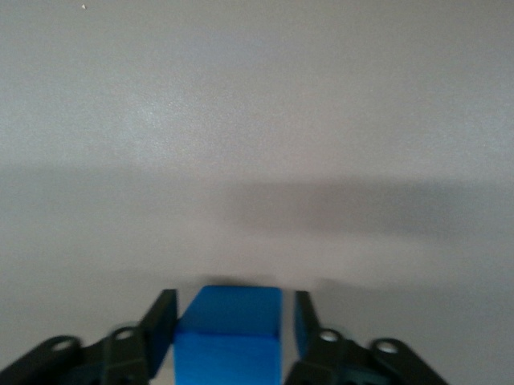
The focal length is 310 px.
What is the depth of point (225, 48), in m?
0.17
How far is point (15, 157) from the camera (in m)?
0.18
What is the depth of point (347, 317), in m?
0.18
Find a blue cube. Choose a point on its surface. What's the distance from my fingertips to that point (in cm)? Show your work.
Where the fingertips would meet: at (238, 306), depth ≈ 16.4 cm
Blue cube: at (229, 337), depth ≈ 13.2 cm
Ahead = object depth − fingertip depth = 13.2 − 16.4 = -3.2 cm
Right of the fingertips ≈ -0.2 cm
Down from the fingertips ≈ 0.2 cm
Distance = √(ahead² + right² + down²) = √((-3.2)² + (-0.2)² + 0.2²) = 3.2 cm
